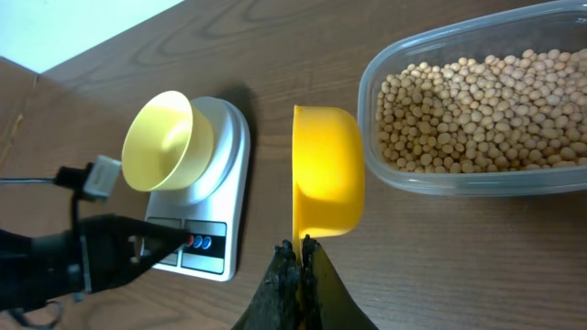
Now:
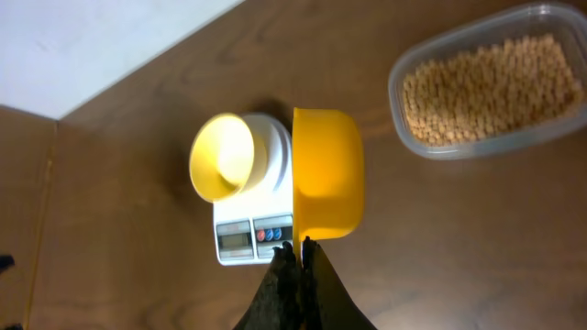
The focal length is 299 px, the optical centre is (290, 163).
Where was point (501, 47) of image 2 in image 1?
[518, 54]
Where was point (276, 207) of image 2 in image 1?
[213, 210]
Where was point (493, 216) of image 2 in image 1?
[467, 279]
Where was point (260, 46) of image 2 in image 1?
[244, 23]
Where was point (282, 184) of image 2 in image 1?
[225, 185]
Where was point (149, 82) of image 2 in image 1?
[129, 47]
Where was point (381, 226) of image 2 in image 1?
hidden
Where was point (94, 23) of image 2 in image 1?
out of view
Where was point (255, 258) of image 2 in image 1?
[178, 266]
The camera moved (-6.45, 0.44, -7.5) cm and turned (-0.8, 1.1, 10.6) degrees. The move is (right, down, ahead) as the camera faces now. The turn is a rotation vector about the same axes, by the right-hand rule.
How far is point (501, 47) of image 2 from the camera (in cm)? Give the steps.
Same point in image 1: (518, 54)
Lens distortion: small
With the camera's turn undone = (518, 54) rotated by (0.8, -1.1, -10.6) degrees = (486, 11)
Parallax in y = 11 − 47 = -36 px
Pixels from centre = 11 − 163 = -152 px
Depth = (focal length × move down − pixels from centre × move ahead) / parallax = (299 × 0.44 − (-152) × (-7.5)) / (-36) = (131.56 − 1140) / (-36) = -1008.44 / (-36) = 28.0 cm
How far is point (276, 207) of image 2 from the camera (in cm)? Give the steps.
Same point in image 1: (213, 210)
Lens distortion: small
With the camera's turn undone = (213, 210) rotated by (0.8, -1.1, -10.6) degrees = (217, 220)
Parallax in x = 217 − 276 = -59 px
Pixels from centre = 217 − 290 = -73 px
Depth = (focal length × move right − pixels from centre × move ahead) / parallax = (299 × (-6.45) − (-73) × (-7.5)) / (-59) = (-1928.55 − 547.5) / (-59) = -2476.05 / (-59) = 42.0 cm
